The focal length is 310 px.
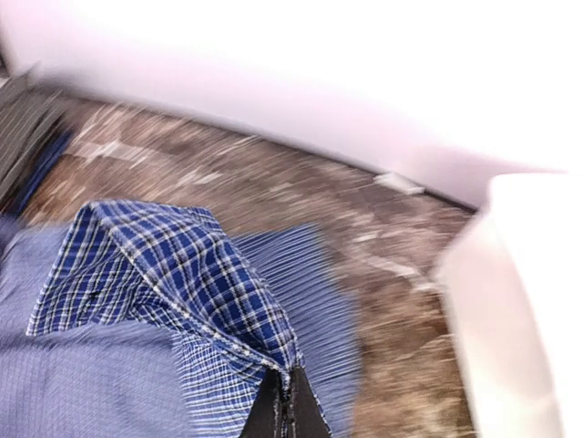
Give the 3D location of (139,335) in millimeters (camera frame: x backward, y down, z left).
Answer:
(-265, 111, 138)

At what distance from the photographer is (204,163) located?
1.347 ft

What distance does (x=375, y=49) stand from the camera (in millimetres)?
313

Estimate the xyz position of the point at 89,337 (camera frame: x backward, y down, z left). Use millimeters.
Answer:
(-253, 116, 191)

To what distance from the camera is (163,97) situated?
0.452m

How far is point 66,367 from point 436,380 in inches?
16.02

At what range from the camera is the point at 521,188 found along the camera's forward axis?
0.265 m

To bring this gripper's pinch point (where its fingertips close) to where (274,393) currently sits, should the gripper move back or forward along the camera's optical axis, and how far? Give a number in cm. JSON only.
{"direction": "back", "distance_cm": 1.9}

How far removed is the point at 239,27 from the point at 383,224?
0.314 metres

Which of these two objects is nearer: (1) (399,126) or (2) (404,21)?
(2) (404,21)

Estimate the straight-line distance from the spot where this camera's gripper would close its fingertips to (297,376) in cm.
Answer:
1.3

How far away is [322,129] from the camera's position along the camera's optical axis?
436mm

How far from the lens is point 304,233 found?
0.366 meters

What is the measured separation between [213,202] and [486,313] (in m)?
0.340

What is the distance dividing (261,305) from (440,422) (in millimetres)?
335

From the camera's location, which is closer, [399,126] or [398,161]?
[399,126]

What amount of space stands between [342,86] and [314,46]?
0.063 meters

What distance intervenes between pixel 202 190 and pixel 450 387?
1.310 feet

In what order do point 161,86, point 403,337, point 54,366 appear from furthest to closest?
point 161,86, point 403,337, point 54,366

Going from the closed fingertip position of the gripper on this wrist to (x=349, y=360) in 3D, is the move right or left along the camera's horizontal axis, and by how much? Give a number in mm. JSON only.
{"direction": "right", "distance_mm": 69}

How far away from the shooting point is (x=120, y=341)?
0.258 m

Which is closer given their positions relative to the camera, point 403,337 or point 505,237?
point 505,237

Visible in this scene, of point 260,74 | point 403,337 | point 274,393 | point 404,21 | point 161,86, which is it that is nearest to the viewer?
point 274,393

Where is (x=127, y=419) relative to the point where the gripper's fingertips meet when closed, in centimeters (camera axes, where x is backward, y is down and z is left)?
(-13.0, 13.3, 14.5)

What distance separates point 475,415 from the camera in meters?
0.286

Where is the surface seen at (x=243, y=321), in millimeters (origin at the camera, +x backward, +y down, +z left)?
(-104, 35, 14)

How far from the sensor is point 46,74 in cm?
44.5
